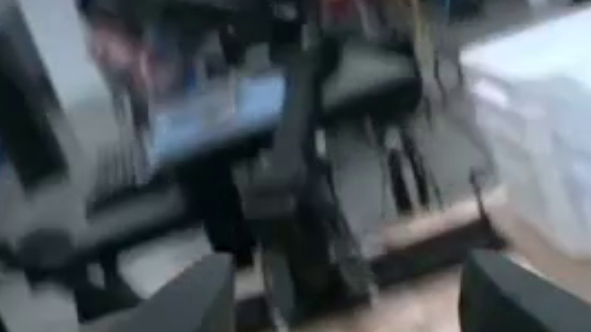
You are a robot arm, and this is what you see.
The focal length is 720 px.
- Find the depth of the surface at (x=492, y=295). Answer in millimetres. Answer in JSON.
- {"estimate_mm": 93}
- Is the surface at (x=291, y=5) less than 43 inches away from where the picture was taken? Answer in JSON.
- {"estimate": true}
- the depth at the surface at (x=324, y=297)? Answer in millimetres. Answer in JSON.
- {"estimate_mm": 831}
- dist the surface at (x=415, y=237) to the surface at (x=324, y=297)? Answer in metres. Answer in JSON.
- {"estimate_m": 0.155}
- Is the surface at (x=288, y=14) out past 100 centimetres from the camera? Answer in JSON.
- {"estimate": false}
